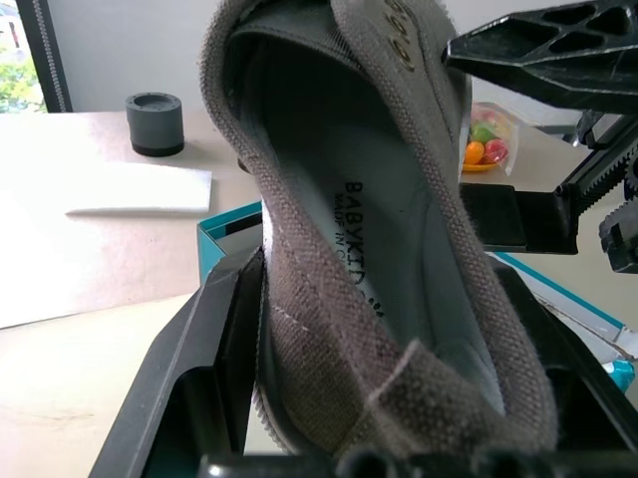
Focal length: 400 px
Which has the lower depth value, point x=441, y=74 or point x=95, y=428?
Point x=441, y=74

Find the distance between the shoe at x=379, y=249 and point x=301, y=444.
47 mm

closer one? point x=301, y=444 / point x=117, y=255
Point x=301, y=444

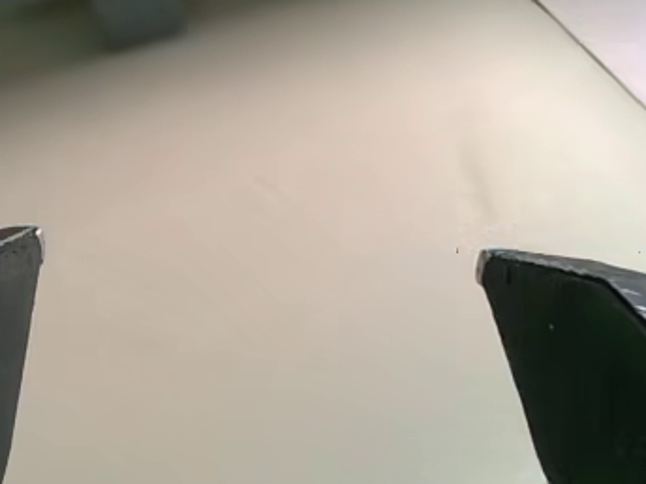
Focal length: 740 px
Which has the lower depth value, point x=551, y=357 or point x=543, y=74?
Point x=551, y=357

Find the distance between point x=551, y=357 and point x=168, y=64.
268 mm

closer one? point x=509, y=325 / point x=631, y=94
Point x=509, y=325

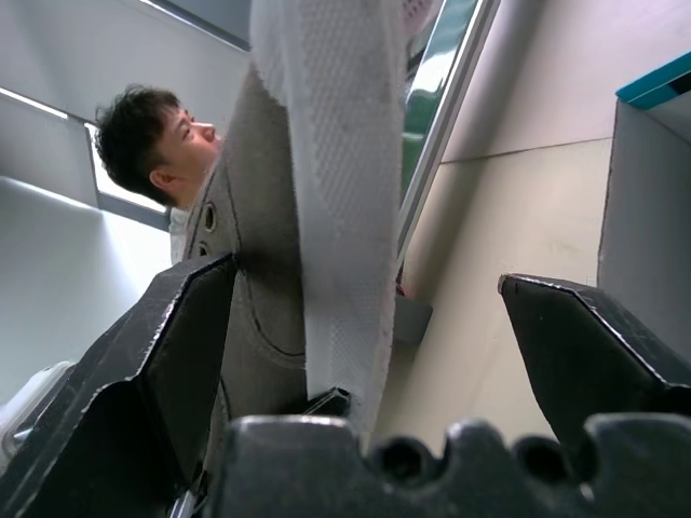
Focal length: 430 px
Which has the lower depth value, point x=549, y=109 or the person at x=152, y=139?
Point x=549, y=109

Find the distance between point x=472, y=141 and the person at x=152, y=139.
667 mm

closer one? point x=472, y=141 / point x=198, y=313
Point x=198, y=313

